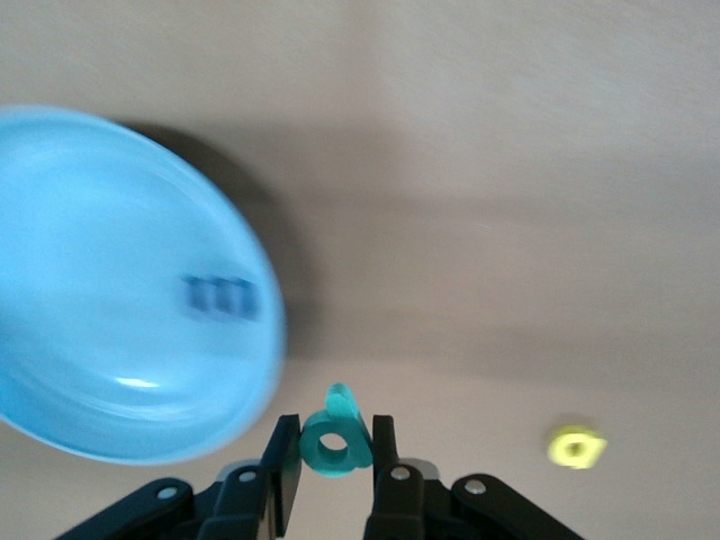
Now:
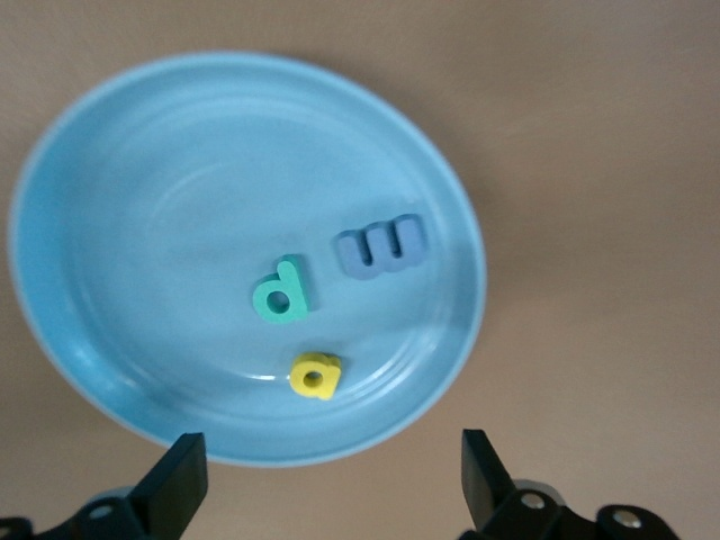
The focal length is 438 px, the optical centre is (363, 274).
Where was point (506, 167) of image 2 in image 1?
[331, 268]
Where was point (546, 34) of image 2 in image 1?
[376, 179]
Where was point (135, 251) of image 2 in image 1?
[14, 235]
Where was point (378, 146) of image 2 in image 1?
[223, 220]
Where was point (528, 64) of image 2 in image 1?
[359, 196]
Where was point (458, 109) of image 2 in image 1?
[299, 212]
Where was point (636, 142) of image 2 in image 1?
[439, 283]
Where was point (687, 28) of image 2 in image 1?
[486, 211]
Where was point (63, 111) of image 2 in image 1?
out of view
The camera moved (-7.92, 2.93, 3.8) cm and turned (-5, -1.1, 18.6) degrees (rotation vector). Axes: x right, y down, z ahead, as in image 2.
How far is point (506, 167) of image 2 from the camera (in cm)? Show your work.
Match in image 1: (331, 268)
Lens distortion: small
Without the rotation = (331, 268) rotated by (5, 1.1, -18.6) degrees = (333, 240)
Disparity in x = 333 − 506 = -173 px
Pixels from centre = 333 − 363 = -30 px
Depth = (focal length × move right − pixels from centre × move ahead) / disparity = (438 × (-7.92) − (-30) × 3.8) / (-173) = (-3468.96 − (-114)) / (-173) = -3354.96 / (-173) = 19.4 cm
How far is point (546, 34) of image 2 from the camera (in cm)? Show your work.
Match in image 1: (376, 179)
Lens distortion: small
Without the rotation = (376, 179) rotated by (5, 1.1, -18.6) degrees = (347, 138)
Disparity in x = 347 − 546 = -199 px
Pixels from centre = 347 − 363 = -16 px
Depth = (focal length × move right − pixels from centre × move ahead) / disparity = (438 × (-7.92) − (-16) × 3.8) / (-199) = (-3468.96 − (-60.8)) / (-199) = -3408.16 / (-199) = 17.1 cm
